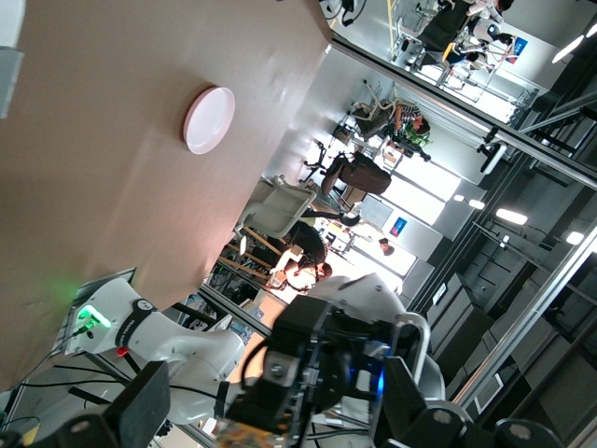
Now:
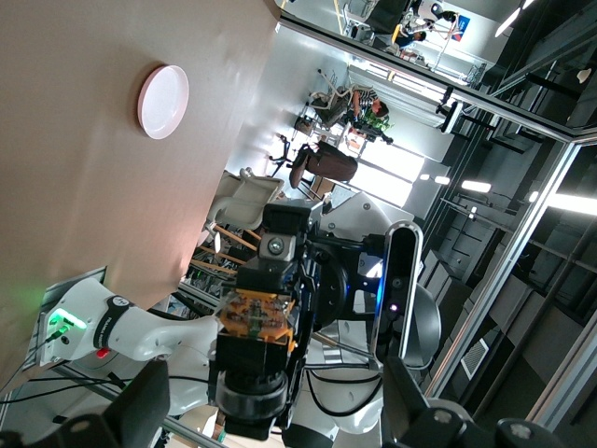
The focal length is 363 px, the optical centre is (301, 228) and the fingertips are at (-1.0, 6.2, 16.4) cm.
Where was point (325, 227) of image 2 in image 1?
[336, 302]
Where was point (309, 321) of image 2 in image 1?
[309, 411]
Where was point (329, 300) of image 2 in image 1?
[331, 387]
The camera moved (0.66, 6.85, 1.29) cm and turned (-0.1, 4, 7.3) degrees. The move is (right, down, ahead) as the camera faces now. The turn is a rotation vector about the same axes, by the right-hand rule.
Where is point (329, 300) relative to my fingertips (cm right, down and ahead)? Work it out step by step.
Same point in image 1: (331, 387)
Lens distortion: small
Without the rotation = (331, 387) rotated by (0.1, -4, -7.3) degrees = (325, 382)
Parallax in y = 382 - 300 = 82 px
Pixels from centre = 382 - 228 = 154 px
Depth = (focal length * move down - pixels from centre * move ahead) / parallax = (363 * 6.85 - 154 * 1.29) / 82 = (2486.55 - 198.66) / 82 = 2287.89 / 82 = 27.9 cm
Right of the camera = (x - centre x) * depth / focal length = (329 - 301) * 27.9 / 363 = 2.2 cm
Down from the camera = (y - centre y) * depth / focal length = (300 - 228) * 27.9 / 363 = 5.5 cm
Offset = (right, down, depth) - fingertips = (2.2, 5.5, 27.9) - (-1.0, 6.2, 16.4) = (3.2, -0.7, 11.5) cm
Between the fingers? no
